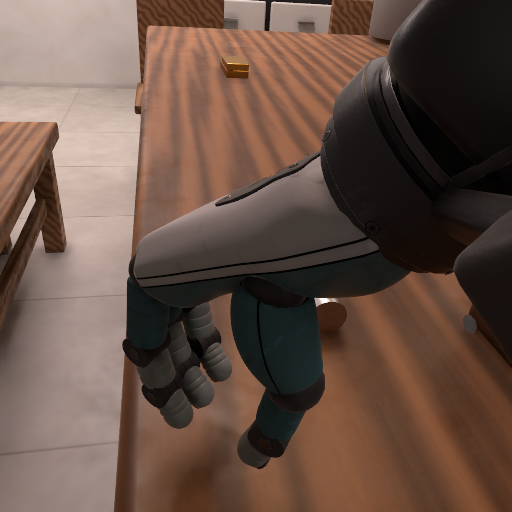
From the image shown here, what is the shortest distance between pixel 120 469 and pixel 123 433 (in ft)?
0.072

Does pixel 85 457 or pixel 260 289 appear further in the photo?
pixel 85 457

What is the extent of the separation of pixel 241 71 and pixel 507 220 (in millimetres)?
1067

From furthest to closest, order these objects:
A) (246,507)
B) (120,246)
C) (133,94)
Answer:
1. (133,94)
2. (120,246)
3. (246,507)

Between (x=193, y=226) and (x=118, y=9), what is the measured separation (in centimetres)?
427.1

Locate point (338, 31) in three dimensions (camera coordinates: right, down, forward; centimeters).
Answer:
(41.0, -111.5, 242.1)

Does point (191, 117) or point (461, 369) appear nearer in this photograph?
point (461, 369)

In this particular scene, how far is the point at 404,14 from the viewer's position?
157.6 cm

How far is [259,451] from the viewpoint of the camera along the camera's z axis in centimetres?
20.7

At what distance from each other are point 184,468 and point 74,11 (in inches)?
169.00

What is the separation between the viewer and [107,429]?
119.2 centimetres

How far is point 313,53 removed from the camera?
141.9cm

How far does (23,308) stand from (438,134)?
1666 millimetres

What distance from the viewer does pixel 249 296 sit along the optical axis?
15.5cm

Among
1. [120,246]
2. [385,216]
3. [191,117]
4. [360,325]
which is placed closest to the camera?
[385,216]

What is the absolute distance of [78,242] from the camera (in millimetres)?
1938

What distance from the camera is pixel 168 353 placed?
226 mm

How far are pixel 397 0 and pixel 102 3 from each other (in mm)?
2990

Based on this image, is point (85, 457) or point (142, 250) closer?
point (142, 250)

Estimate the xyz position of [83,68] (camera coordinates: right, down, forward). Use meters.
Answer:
(-1.417, -1.540, 4.006)

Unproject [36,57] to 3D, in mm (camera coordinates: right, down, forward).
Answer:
(-1757, -1589, 3903)

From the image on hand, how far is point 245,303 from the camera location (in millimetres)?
156

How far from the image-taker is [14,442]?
3.754 ft
